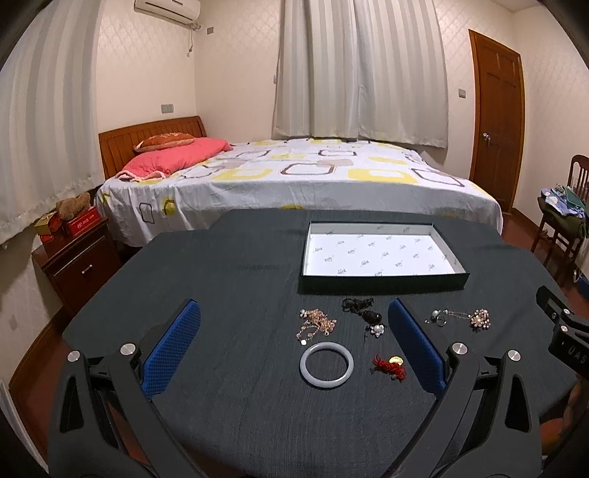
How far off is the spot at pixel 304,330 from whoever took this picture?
approximately 12.4 inches
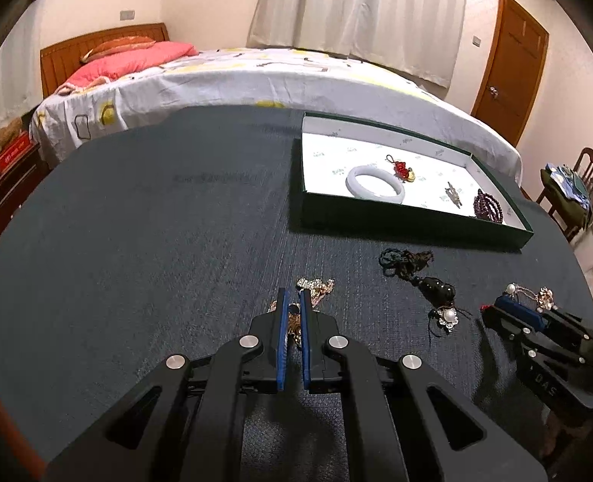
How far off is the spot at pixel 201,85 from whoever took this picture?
approximately 18.8 inches
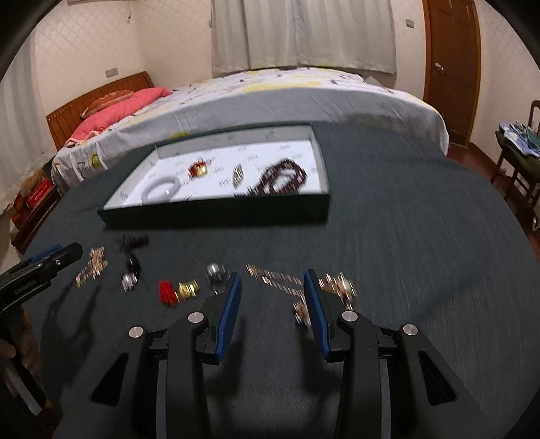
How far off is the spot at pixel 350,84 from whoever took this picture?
approximately 20.4 inches
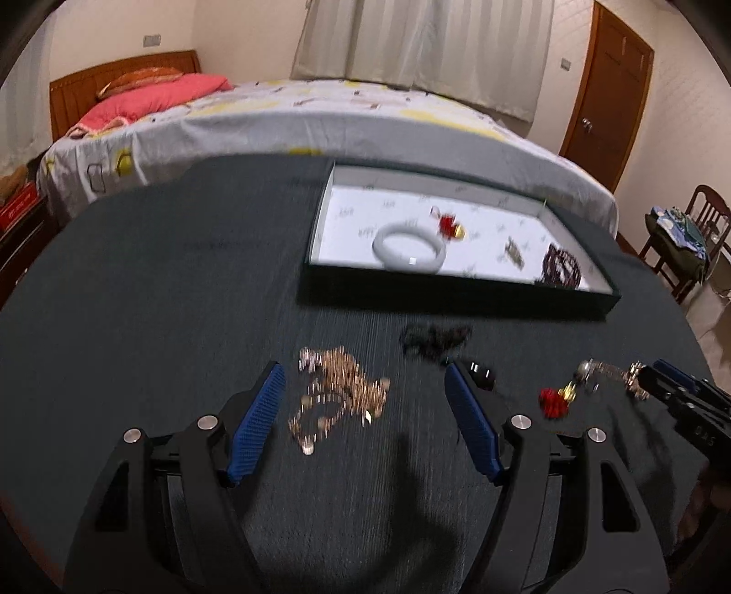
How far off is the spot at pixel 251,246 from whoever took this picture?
approximately 9.7 inches
